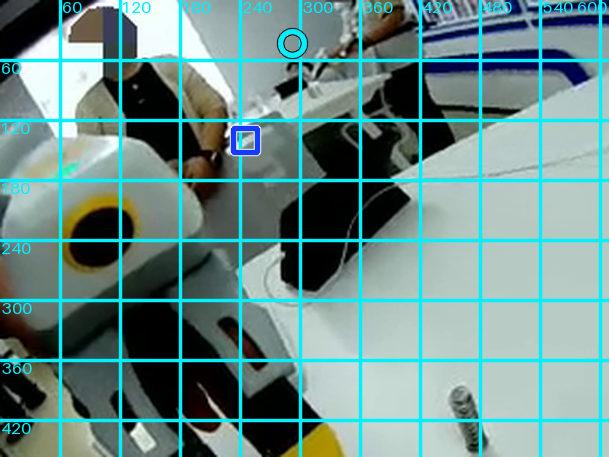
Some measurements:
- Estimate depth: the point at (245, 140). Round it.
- The camera is 1.4 meters from the point at (245, 140).
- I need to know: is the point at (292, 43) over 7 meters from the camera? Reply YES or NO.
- NO
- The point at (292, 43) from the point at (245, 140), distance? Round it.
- I get 3.6 meters.
